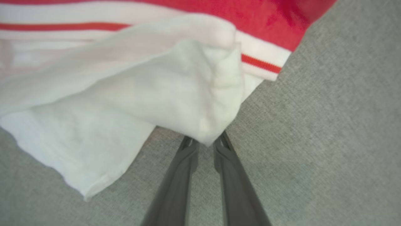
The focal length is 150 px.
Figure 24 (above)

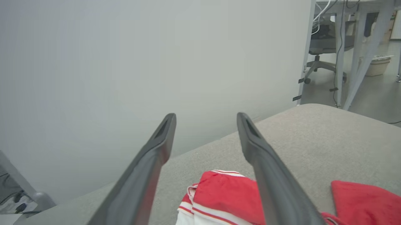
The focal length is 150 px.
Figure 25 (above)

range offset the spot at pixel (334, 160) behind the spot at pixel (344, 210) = 9.6 cm
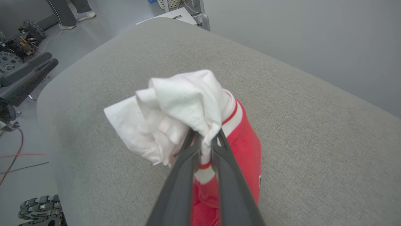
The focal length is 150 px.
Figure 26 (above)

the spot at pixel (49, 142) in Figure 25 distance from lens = 39.2 cm
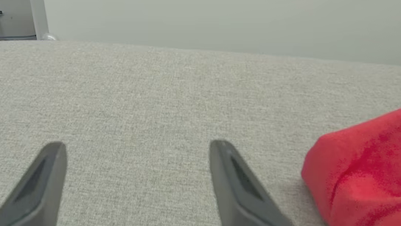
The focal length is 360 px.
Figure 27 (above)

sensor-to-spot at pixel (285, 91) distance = 30.7 cm
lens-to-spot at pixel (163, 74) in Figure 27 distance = 31.8 cm
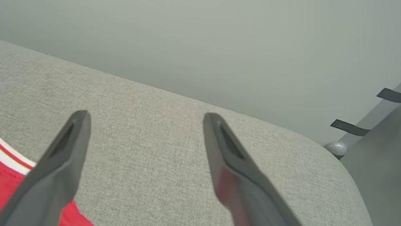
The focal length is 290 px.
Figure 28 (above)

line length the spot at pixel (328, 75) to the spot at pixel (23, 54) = 46.3 cm
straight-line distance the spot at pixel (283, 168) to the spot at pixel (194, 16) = 25.7 cm
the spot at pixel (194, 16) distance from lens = 45.7 cm
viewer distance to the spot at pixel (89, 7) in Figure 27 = 58.1 cm
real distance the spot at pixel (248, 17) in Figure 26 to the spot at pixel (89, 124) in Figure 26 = 56.2 cm
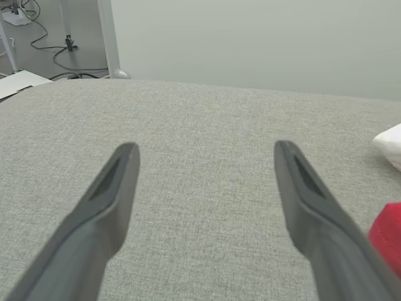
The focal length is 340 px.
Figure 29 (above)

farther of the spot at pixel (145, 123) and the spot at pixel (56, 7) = The spot at pixel (56, 7)
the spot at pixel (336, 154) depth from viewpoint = 27.8 cm
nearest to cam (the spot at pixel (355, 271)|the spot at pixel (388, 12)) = The spot at pixel (355, 271)
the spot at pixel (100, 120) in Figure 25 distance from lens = 44.2 cm
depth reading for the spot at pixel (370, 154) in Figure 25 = 32.5 cm
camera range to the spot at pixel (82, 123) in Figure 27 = 24.6 cm
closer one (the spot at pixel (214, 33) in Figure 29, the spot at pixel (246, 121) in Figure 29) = The spot at pixel (246, 121) in Figure 29
